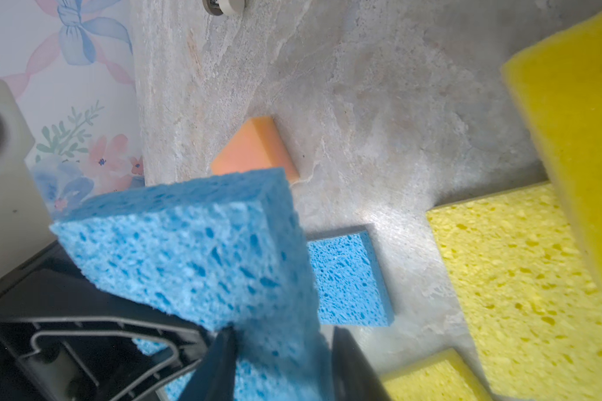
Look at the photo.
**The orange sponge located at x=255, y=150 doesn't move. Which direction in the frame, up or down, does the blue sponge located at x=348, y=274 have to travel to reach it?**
Up

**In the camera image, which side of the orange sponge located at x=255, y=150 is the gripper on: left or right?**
Right

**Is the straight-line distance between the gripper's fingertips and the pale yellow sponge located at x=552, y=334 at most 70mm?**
No

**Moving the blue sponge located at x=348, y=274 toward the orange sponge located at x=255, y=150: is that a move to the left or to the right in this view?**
Left

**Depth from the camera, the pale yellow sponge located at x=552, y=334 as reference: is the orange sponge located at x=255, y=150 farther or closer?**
Farther

